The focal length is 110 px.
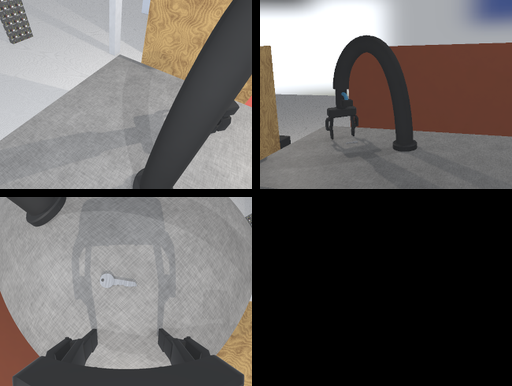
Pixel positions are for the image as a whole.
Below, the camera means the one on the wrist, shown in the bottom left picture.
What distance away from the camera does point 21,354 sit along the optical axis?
278 millimetres

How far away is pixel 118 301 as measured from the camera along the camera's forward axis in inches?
5.68

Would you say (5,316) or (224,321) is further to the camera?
(5,316)

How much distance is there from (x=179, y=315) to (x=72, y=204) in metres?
0.25

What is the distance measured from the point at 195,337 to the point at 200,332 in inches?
0.47

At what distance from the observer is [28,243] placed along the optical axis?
142mm

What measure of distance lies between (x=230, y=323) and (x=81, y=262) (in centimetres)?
28.5

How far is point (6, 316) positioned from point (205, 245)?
30.39 inches

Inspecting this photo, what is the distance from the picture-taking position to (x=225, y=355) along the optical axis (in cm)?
28.7

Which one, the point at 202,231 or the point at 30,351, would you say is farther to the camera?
the point at 30,351

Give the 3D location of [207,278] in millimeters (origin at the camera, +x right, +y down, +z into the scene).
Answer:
(128, -20, 143)

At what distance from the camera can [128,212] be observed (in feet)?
0.46

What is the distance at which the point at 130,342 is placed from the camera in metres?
0.14

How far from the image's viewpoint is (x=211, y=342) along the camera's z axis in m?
0.15

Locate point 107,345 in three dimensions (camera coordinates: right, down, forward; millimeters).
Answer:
(-26, 76, 146)

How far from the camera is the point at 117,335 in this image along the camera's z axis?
0.476ft
